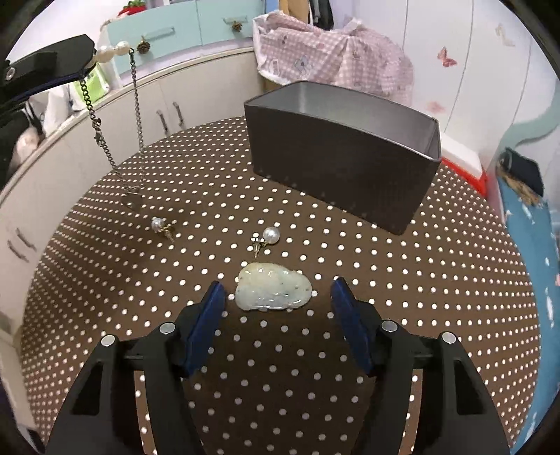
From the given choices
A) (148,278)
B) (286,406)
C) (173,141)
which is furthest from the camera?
(173,141)

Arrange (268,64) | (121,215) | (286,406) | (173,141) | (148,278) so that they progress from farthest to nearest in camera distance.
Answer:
(268,64) → (173,141) → (121,215) → (148,278) → (286,406)

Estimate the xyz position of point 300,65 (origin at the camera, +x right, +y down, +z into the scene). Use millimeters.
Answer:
(95, -656, 653)

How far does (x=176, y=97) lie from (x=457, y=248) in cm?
88.9

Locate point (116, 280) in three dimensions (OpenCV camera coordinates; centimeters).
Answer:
(-12.5, 3.7, 13.4)

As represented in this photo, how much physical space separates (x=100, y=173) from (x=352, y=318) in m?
0.841

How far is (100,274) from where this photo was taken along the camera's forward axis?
0.450 feet

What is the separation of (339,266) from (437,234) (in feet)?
0.314

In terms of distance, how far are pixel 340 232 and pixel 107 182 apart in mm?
287

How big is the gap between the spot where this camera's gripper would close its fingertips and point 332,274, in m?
0.036

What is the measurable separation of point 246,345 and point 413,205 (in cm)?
13.5

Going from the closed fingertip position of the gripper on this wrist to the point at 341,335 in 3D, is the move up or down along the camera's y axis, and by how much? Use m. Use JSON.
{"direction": "down", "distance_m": 0.021}

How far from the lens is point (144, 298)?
0.126m

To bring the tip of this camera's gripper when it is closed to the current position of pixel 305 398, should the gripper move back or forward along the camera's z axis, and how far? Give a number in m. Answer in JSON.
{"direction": "back", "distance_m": 0.041}

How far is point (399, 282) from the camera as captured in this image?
0.124m

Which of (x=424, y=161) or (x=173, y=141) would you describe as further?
(x=173, y=141)

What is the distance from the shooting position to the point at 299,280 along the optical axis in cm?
12.3

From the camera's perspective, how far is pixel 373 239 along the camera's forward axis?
0.145 meters

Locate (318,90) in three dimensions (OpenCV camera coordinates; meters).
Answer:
(0.044, -0.147, 0.184)

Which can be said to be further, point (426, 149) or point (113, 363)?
point (426, 149)

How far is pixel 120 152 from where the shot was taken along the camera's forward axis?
58.1 centimetres

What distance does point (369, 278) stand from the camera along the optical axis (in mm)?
128

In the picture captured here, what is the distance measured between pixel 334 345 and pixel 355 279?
1.73 inches

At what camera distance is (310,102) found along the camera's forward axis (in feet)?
0.653

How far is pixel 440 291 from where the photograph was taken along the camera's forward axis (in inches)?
4.56

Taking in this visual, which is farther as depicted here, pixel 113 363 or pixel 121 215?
pixel 121 215

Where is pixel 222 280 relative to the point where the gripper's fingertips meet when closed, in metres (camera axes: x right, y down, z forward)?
(-0.035, -0.007, 0.004)
